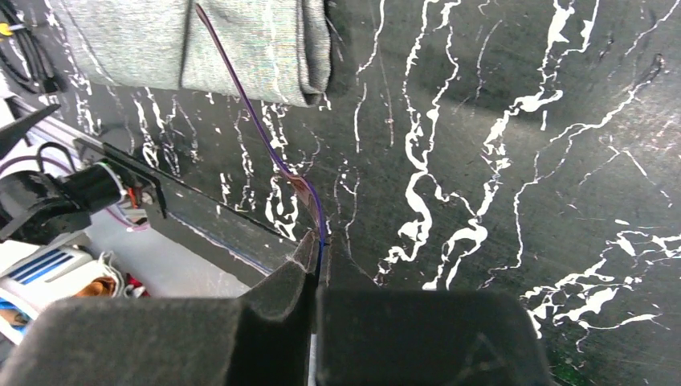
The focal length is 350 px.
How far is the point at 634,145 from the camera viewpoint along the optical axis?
0.177 meters

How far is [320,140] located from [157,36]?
154 mm

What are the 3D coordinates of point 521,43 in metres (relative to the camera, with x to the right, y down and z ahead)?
(0.095, -0.080, 0.181)

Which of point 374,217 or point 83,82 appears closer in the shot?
point 374,217

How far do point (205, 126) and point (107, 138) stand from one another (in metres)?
0.231

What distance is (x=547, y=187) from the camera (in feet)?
0.688

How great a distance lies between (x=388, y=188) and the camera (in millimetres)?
272

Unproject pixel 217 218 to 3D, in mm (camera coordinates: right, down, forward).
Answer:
(-154, 27, 432)

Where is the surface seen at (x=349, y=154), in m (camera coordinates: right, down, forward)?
(0.007, -0.033, 0.276)

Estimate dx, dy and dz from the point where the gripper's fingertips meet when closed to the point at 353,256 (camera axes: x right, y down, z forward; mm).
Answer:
(20, 40, 183)

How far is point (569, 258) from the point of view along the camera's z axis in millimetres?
223

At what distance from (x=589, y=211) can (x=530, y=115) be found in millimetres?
68

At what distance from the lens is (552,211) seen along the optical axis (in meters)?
0.215

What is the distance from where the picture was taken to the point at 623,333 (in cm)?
22.9

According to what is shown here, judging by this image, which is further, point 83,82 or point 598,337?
point 83,82

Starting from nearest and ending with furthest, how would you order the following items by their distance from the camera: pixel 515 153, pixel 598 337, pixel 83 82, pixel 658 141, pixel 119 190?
pixel 658 141, pixel 515 153, pixel 598 337, pixel 83 82, pixel 119 190

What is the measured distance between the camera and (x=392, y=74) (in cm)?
22.6

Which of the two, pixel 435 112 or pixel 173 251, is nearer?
pixel 435 112

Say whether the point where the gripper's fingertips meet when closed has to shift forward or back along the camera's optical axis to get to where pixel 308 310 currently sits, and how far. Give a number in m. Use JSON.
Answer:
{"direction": "back", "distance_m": 0.109}

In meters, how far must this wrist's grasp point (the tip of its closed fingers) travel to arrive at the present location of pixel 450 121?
0.124

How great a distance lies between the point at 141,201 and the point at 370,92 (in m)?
0.426

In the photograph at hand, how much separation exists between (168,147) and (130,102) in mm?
68

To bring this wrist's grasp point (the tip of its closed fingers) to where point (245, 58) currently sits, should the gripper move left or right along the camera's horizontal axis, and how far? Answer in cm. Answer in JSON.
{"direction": "left", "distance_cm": 6.1}

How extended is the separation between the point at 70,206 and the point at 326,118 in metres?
0.382

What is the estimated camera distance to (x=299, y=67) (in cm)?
22.4

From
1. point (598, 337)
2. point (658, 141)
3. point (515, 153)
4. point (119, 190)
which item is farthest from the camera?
point (119, 190)

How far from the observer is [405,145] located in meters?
0.246
